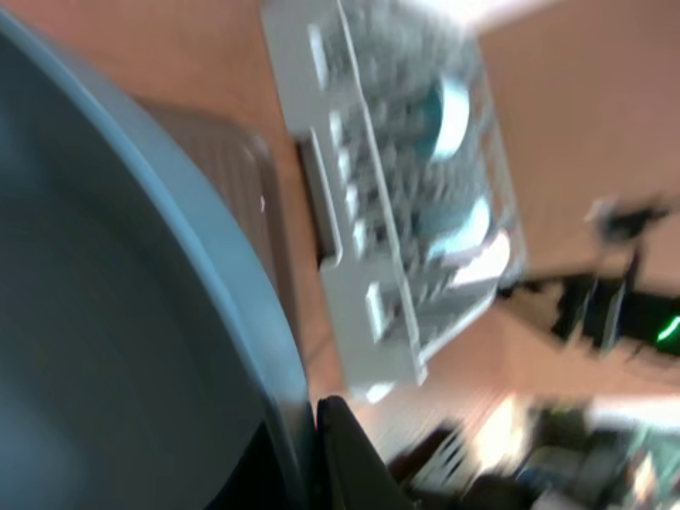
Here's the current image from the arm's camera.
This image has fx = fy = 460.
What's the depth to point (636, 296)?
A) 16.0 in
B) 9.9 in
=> A
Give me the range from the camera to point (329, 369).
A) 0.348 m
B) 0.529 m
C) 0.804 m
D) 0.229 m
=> B
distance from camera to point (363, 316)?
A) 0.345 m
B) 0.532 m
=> B
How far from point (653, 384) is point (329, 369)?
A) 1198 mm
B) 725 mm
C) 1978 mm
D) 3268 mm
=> B
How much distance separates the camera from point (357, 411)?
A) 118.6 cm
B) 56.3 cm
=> B
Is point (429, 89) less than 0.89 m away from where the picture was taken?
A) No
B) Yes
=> B
